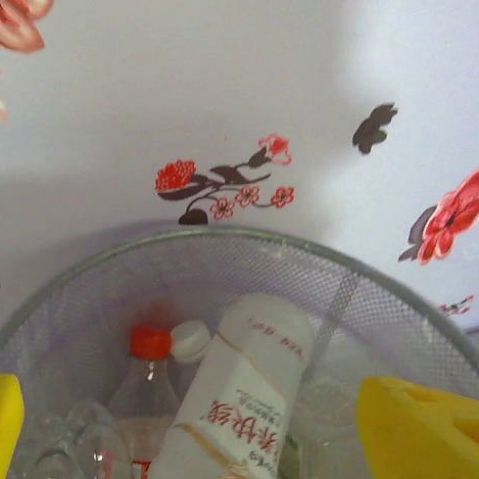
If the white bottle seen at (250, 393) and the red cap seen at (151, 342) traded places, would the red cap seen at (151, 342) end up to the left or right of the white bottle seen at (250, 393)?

right

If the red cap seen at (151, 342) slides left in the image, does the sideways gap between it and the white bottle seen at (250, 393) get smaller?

no

